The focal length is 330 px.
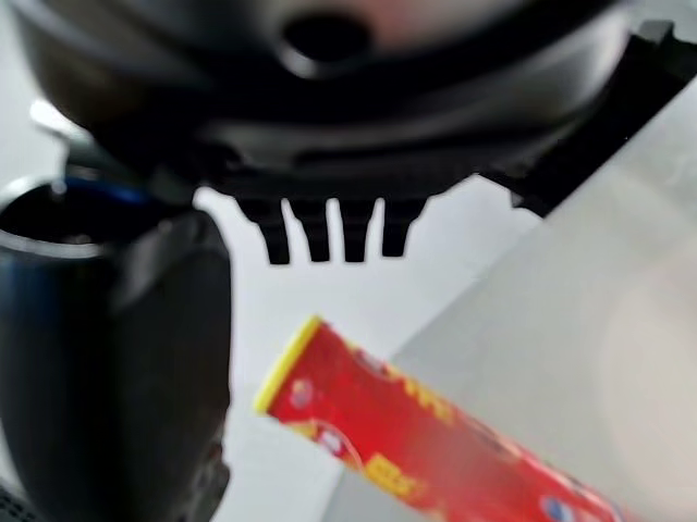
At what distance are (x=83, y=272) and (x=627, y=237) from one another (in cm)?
43.0

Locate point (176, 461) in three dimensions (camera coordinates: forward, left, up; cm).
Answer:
(8.0, 4.1, -4.6)

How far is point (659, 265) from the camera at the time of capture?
279 mm

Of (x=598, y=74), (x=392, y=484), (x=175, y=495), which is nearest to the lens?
(x=598, y=74)

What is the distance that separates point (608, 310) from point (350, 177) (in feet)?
1.131

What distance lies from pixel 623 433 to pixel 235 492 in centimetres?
61.0

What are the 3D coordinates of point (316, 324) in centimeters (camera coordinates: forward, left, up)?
(19.8, 1.9, -3.2)

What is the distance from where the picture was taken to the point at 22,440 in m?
0.060

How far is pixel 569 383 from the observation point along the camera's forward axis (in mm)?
304

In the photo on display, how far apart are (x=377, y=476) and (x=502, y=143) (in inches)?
6.71

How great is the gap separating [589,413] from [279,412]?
0.836 ft

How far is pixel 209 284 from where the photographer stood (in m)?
0.082

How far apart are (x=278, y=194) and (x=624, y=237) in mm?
398

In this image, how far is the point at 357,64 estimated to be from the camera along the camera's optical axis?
0.154 feet

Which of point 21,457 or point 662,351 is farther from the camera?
point 662,351

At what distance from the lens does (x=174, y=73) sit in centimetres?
4.7

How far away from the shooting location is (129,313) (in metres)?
0.061

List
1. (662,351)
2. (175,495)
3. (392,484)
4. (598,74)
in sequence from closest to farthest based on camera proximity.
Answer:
(598,74)
(175,495)
(392,484)
(662,351)

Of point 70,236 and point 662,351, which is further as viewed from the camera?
point 662,351

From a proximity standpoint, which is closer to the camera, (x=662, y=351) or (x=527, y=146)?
(x=527, y=146)

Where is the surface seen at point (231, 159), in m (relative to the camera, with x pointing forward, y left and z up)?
(0.061, 0.022, 0.021)

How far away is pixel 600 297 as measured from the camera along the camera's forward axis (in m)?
0.323

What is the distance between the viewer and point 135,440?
6.9cm
